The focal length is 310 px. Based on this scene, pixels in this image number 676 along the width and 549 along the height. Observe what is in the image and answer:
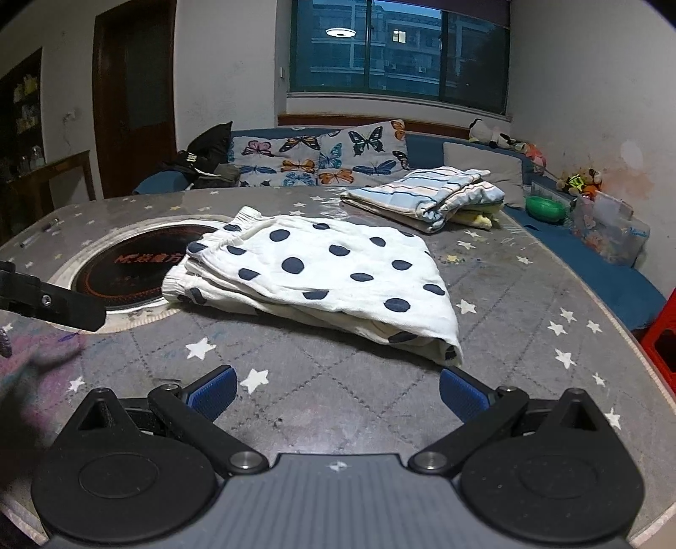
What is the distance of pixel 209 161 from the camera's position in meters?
1.61

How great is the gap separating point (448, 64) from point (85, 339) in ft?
10.52

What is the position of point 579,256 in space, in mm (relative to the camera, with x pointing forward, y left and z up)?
(1172, -1160, 172)

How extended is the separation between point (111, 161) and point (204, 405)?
3.05 m

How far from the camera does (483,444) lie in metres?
0.06

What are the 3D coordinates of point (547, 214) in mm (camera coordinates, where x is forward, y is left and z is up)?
(1510, -1232, 459)

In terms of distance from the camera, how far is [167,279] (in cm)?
27.2

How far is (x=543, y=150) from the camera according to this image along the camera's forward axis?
1929 millimetres

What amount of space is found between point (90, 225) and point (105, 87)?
2515mm

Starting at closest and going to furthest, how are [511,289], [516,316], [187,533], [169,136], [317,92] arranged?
[187,533], [516,316], [511,289], [169,136], [317,92]

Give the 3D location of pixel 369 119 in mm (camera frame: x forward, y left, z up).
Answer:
(2174, -249, 1342)

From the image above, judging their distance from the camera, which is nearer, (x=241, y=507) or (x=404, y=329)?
(x=241, y=507)

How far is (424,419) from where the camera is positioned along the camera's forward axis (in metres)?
0.19

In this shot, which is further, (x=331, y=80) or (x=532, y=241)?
(x=331, y=80)

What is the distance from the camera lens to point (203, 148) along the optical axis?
1825mm

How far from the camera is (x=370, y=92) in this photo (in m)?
2.44

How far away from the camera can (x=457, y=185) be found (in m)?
0.46

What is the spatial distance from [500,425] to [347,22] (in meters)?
3.21

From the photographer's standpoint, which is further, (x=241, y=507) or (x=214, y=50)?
(x=214, y=50)

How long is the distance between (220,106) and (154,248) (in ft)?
6.71

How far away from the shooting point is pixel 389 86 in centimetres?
240.6

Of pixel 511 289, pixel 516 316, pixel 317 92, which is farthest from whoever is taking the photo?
pixel 317 92

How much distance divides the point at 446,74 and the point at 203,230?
292.6 cm
